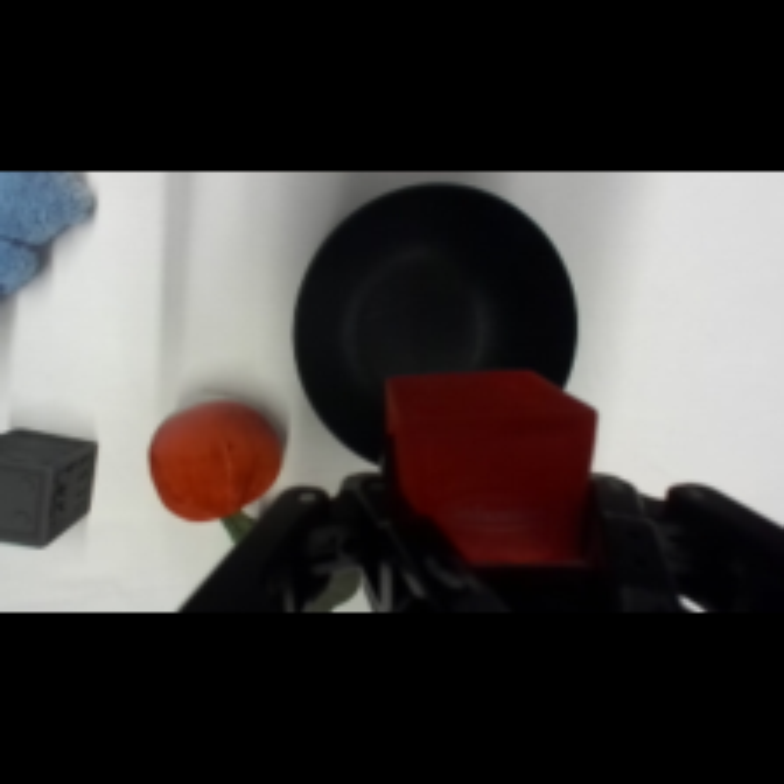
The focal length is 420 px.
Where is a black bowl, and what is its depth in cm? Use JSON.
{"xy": [435, 316], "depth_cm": 30.6}
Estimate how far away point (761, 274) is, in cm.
33.5
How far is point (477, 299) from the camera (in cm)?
30.4
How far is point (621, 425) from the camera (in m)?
0.341
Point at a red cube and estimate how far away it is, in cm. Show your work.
Pixel: (491, 463)
Opposite edges: (397, 469), (589, 469)
Span in the image = 589 - 397 = 192 px
Real span ~ 5.1 cm
Distance from the camera = focal length * real span / span in the image = 420 * 5.1 / 192 = 11.2 cm
